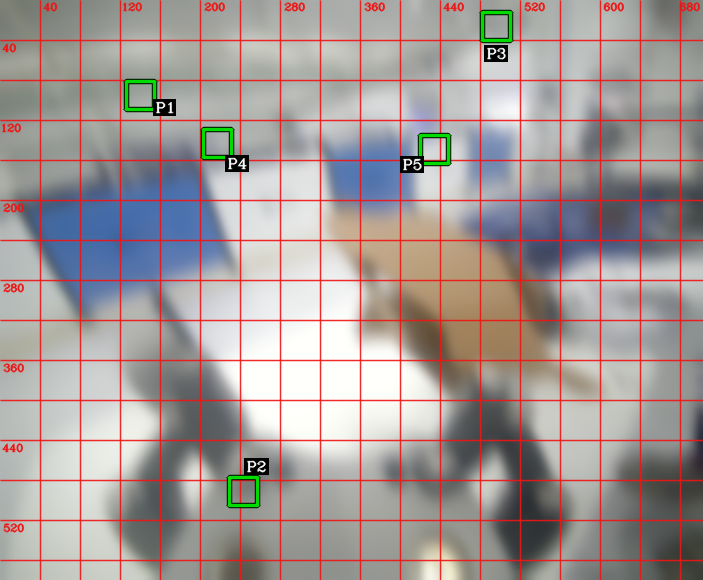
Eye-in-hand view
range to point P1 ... 4.21 m
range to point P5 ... 3.90 m
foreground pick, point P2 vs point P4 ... point P2
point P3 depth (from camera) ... 4.22 m
